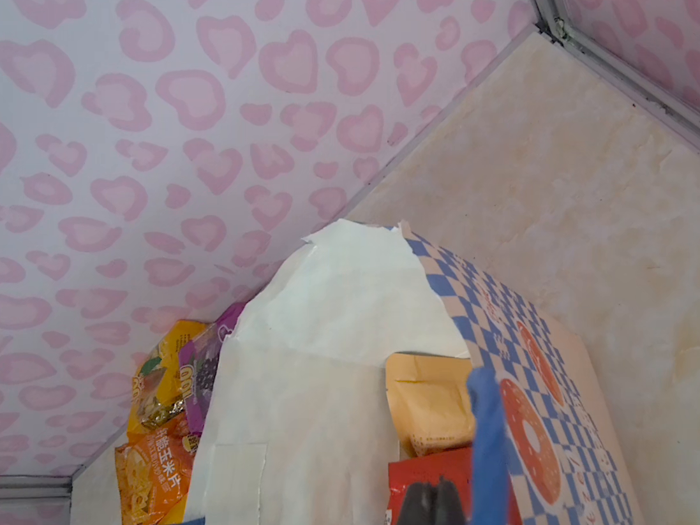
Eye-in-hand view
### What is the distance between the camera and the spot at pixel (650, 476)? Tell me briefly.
30.8cm or so.

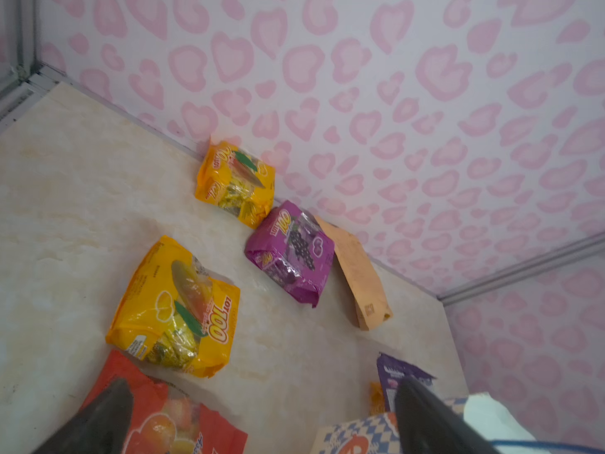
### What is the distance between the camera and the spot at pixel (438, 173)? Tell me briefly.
64.7cm or so.

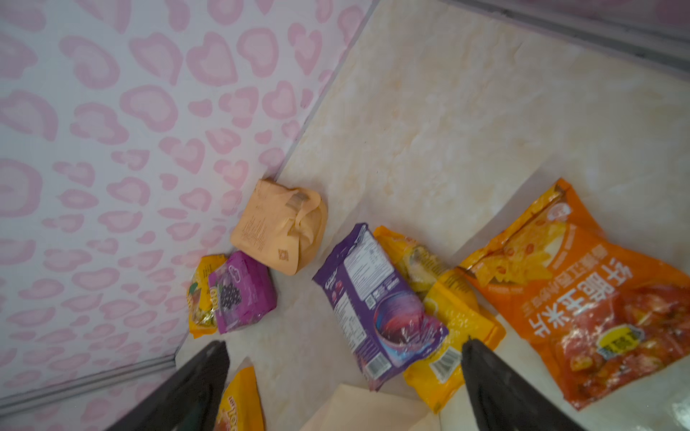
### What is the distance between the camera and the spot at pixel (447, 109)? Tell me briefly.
33.1cm or so.

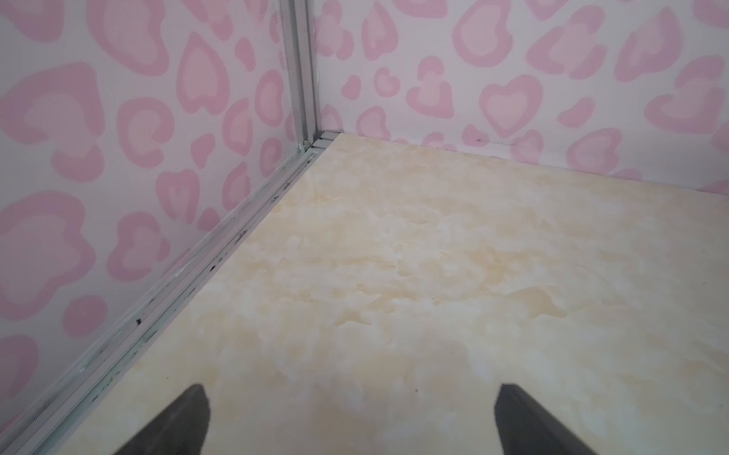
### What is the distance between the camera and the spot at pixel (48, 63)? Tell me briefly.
20.0cm or so.

